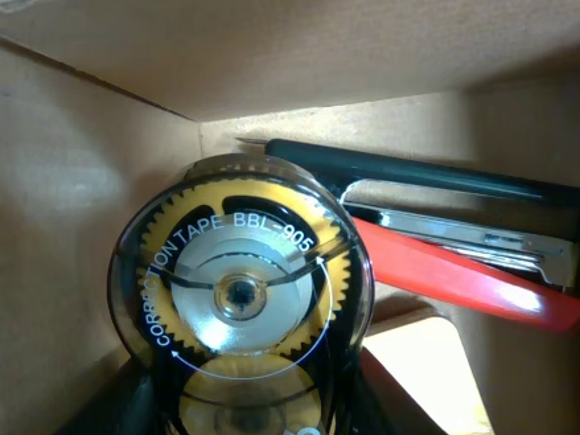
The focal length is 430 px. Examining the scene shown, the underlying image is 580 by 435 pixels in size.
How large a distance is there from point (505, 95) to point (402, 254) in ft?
0.201

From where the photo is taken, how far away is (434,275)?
12.3cm

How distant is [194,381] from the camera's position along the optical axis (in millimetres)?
77

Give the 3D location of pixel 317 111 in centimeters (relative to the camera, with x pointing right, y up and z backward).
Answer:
(0.9, 3.5, -14.2)

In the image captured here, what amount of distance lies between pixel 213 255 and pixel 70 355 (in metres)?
0.032

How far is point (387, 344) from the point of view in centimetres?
13.4

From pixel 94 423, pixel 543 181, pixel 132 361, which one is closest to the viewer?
pixel 94 423

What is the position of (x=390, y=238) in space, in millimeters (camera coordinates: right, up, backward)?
(28, -6, -123)

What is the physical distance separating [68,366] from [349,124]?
0.349ft

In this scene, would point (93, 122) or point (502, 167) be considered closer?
point (93, 122)

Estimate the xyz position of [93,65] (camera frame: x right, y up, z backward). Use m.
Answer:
(-0.037, 0.029, -0.078)

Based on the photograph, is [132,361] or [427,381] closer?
[132,361]

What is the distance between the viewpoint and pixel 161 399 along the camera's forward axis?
0.077 m

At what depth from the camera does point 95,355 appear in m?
0.082

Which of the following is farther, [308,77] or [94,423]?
[308,77]

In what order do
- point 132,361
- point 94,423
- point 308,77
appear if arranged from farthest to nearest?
point 308,77
point 132,361
point 94,423

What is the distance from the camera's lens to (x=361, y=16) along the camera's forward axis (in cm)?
7.2

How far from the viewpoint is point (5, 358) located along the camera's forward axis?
0.062 metres

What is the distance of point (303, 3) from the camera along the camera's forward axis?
0.211ft

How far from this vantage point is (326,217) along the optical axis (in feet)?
0.250

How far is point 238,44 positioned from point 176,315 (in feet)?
0.165

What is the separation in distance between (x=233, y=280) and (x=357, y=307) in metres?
0.023
